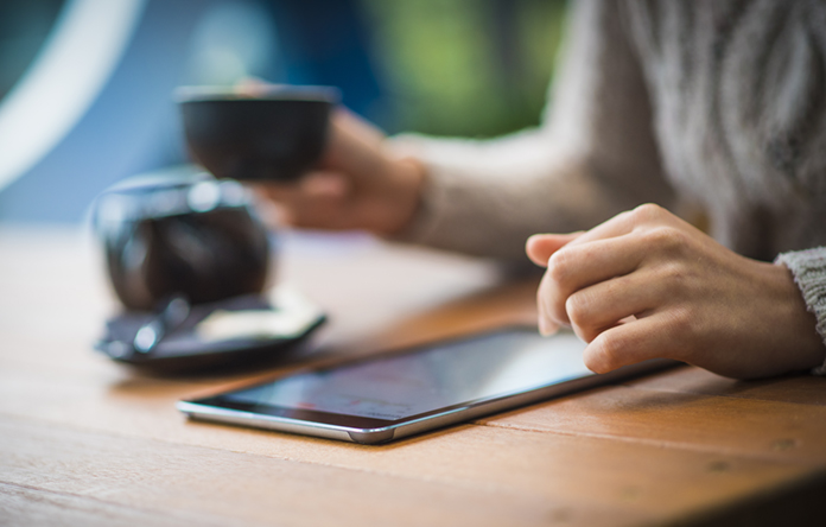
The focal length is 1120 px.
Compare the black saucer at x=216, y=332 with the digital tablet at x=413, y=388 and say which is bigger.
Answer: The digital tablet.
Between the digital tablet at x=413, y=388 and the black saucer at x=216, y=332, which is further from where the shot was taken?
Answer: The black saucer.
